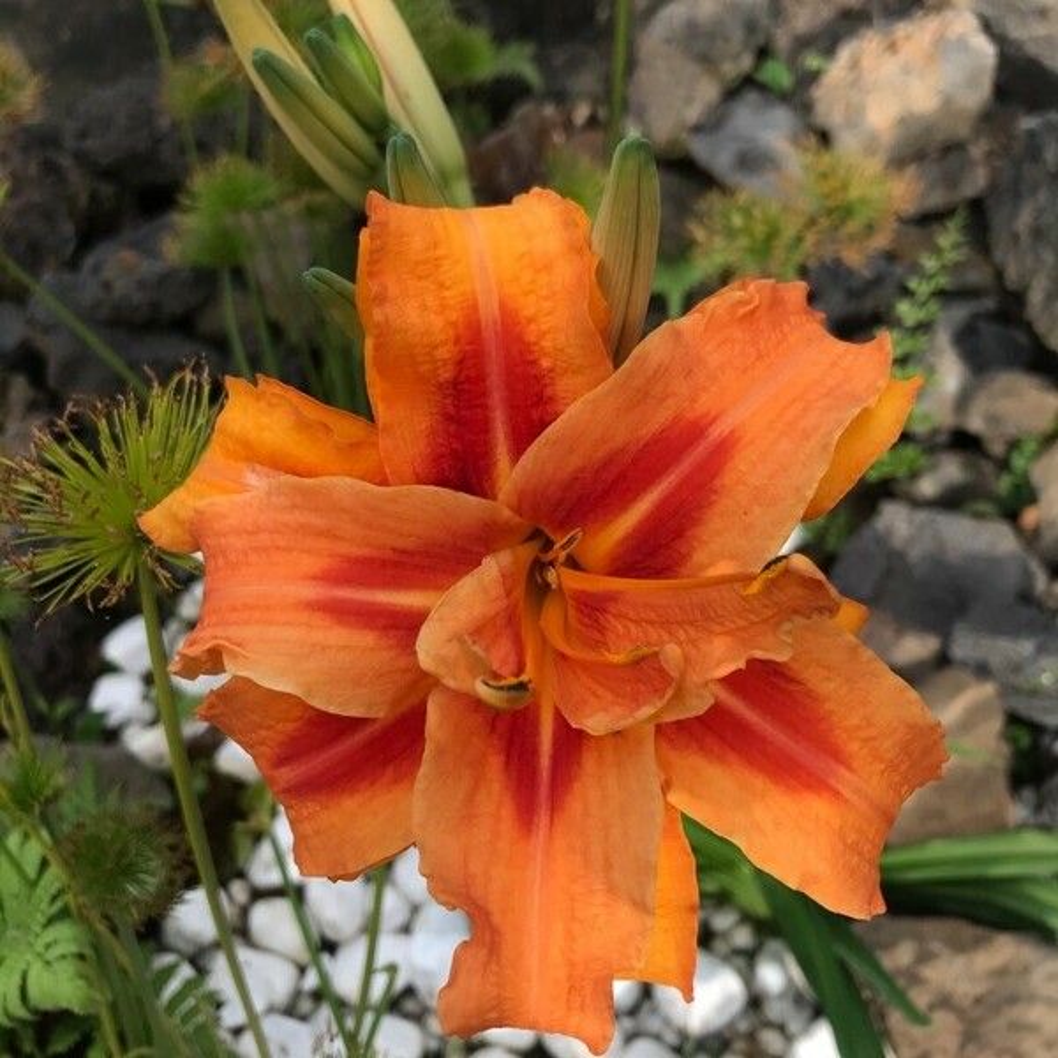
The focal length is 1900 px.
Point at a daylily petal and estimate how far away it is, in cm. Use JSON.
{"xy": [702, 439], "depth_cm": 32.7}
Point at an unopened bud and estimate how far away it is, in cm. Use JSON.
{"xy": [628, 242], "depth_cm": 34.1}
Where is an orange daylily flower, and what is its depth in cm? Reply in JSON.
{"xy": [552, 607], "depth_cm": 34.5}
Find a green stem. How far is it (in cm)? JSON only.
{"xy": [311, 946], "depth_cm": 50.4}
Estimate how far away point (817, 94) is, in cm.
106.1
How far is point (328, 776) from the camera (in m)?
0.345
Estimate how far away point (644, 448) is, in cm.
32.9
